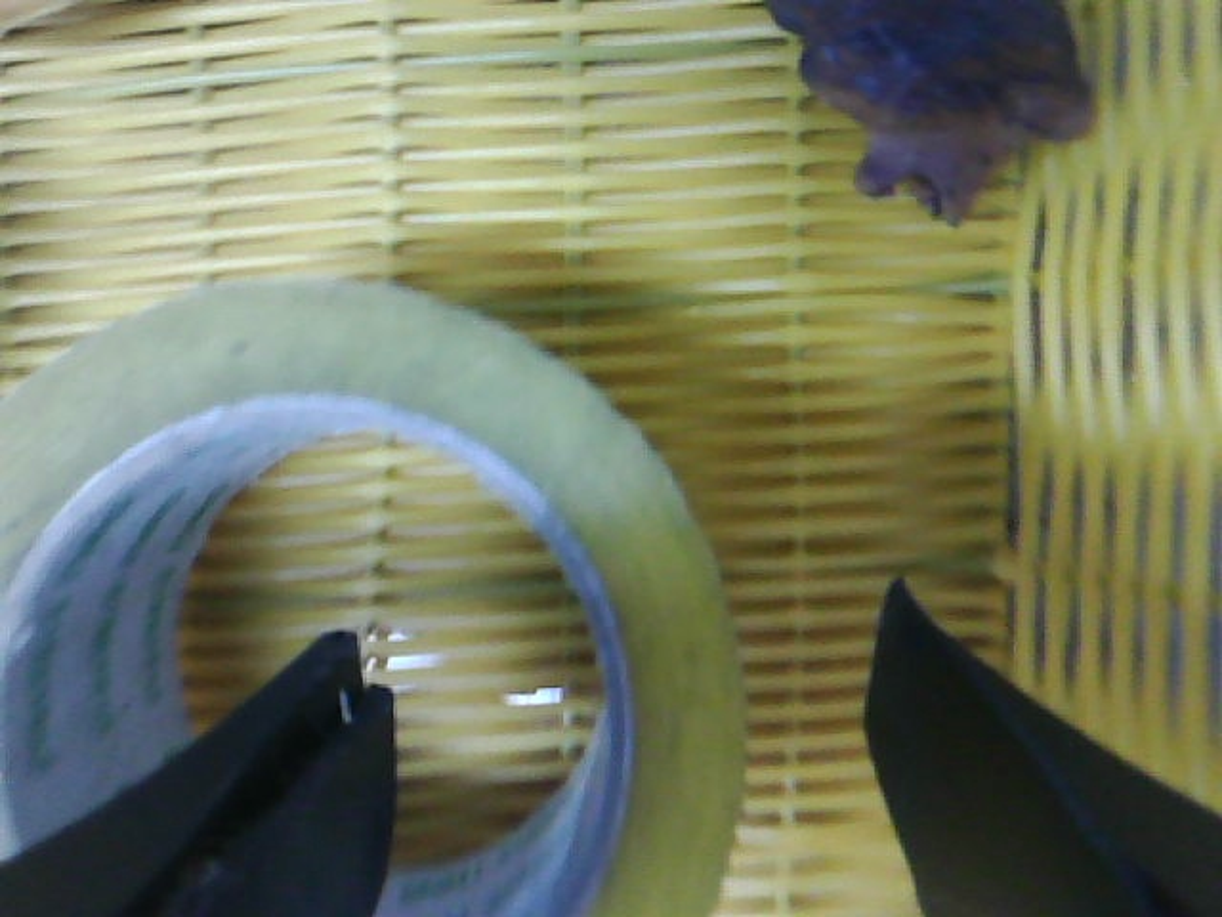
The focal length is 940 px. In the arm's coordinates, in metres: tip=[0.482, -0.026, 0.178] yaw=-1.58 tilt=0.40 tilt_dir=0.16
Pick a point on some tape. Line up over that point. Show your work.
Tape: at (134, 438)
Spot straight below the gripper: (629, 694)
Offset right in the picture ≈ -0.060 m
Offset up in the picture ≈ 0.032 m
Picture right, in the arm's axes = (cos(yaw), sin(yaw)) = (cos(-1.58), sin(-1.58)) = (-0.009, -1.000)
Picture up, in the arm's axes = (-sin(yaw), cos(yaw)) = (1.000, -0.009)
Move = offset right × picture right + offset up × picture up = -0.060 × (-0.009, -1.000) + 0.032 × (1.000, -0.009) = (0.033, 0.060) m
Goal = tip + move = (0.482, -0.026) + (0.033, 0.060) = (0.515, 0.034) m
Distance to move = √(0.033² + 0.060²) = 0.068 m
Already lined up (within 0.02 m)? 0.068 ≥ 0.02, so no
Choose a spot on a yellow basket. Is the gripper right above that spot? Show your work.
Yellow basket: at (881, 392)
Spot straight below the gripper: (629, 694)
Offset right in the picture ≈ 0.042 m
Offset up in the picture ≈ 0.039 m
Picture right, in the arm's axes = (cos(yaw), sin(yaw)) = (cos(-1.58), sin(-1.58)) = (-0.009, -1.000)
Picture up, in the arm's axes = (-sin(yaw), cos(yaw)) = (1.000, -0.009)
Move = offset right × picture right + offset up × picture up = 0.042 × (-0.009, -1.000) + 0.039 × (1.000, -0.009) = (0.039, -0.042) m
Goal = tip + move = (0.482, -0.026) + (0.039, -0.042) = (0.521, -0.068) m
Distance to move = √(0.039² + (-0.042)²) = 0.057 m
Lined up (within 0.02 m)? 0.057 ≥ 0.02, so no
